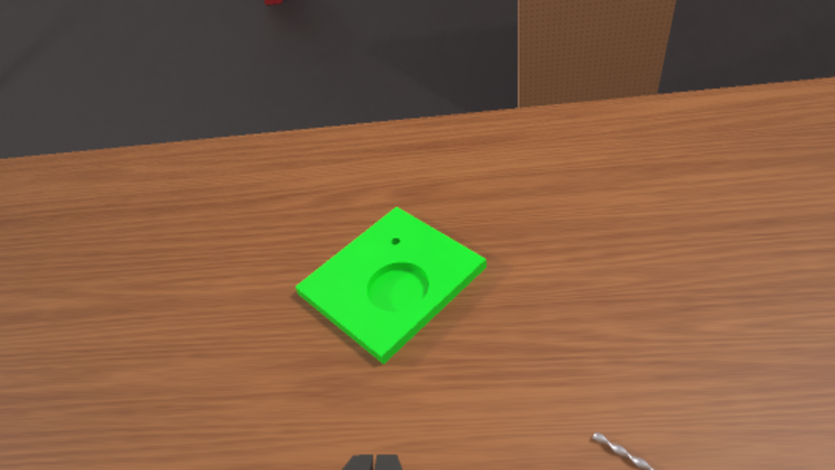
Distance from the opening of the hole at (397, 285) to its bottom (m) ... 0.007 meters
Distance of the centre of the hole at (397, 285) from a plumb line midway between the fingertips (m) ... 0.179 meters
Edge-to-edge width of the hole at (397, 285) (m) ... 0.039 meters
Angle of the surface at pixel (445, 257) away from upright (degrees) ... 90°
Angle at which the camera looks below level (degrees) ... 45°
